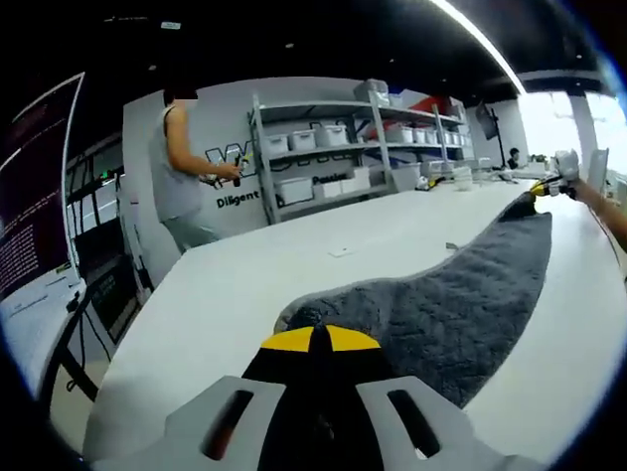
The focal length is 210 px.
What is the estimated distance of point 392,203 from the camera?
96.8 centimetres

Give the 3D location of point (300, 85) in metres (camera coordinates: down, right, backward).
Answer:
(-2.211, -0.204, -2.552)

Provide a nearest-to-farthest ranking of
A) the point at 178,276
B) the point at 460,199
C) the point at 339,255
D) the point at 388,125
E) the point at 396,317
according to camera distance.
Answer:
the point at 396,317
the point at 339,255
the point at 178,276
the point at 460,199
the point at 388,125

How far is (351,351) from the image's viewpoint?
3.39 inches

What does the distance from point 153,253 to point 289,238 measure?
7.282 ft

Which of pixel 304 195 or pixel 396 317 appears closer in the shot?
pixel 396 317

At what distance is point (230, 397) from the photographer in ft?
0.186

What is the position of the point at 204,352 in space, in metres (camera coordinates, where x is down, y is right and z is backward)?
(0.142, -0.134, -0.204)

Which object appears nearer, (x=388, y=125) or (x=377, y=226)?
(x=377, y=226)

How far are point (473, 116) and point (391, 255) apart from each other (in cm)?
638.9

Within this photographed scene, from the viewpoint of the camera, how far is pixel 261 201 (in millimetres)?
2604

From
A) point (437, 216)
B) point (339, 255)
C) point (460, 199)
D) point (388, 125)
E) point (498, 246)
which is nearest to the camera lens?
point (498, 246)

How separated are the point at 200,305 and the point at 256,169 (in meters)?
2.446

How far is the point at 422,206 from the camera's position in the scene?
76.1cm

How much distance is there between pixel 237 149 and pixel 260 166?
0.383 metres

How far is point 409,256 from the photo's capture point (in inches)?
14.12

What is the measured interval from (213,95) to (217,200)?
4.696 ft

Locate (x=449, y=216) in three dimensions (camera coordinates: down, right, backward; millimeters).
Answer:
(-59, 415, -547)

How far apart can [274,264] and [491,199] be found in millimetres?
888

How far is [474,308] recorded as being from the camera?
0.546ft

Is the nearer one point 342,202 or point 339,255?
point 339,255

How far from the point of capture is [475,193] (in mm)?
827

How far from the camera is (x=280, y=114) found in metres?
2.209
